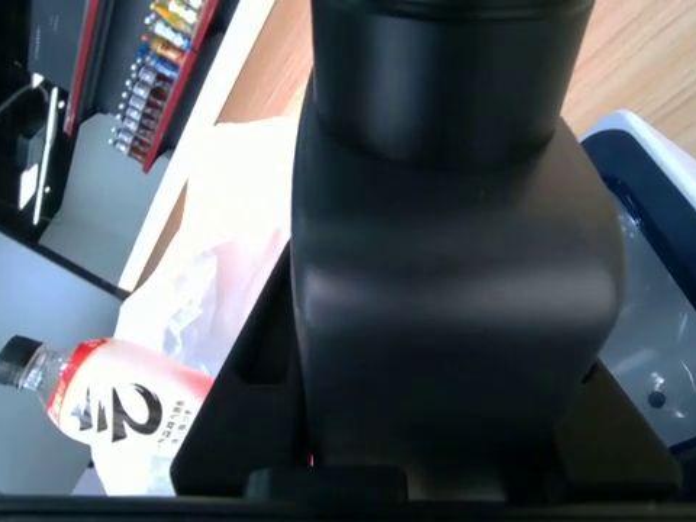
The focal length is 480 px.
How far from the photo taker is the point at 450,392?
6.1 centimetres

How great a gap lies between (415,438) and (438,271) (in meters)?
0.03

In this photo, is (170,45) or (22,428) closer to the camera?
(22,428)

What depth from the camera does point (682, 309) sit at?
101 millimetres

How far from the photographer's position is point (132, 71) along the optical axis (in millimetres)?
1881

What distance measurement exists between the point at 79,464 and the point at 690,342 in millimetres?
881

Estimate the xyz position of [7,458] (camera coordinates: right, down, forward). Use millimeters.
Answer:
(-522, 305, 747)

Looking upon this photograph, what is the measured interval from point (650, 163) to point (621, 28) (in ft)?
0.59

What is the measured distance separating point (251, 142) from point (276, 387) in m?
0.26

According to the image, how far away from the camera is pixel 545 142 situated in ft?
0.20

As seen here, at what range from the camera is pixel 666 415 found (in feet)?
0.32

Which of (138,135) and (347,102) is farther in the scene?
(138,135)

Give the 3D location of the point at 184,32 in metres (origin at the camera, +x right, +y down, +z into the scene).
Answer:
(-0.594, -0.834, 1.753)

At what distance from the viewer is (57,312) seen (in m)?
0.61

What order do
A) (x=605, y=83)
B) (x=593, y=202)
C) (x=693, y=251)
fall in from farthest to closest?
(x=605, y=83) → (x=693, y=251) → (x=593, y=202)

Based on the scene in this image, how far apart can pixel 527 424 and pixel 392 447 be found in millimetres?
20

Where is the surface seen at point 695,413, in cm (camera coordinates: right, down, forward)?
(7.0, 3.1, 9.3)

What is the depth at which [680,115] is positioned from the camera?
196 mm

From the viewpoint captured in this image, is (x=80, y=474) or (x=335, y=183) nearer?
(x=335, y=183)

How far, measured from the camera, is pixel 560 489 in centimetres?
6.8

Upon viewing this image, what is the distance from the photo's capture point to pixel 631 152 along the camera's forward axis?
0.406ft

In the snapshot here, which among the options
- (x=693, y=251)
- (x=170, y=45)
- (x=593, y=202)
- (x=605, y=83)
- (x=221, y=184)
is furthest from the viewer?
(x=170, y=45)

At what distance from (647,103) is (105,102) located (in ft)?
7.49
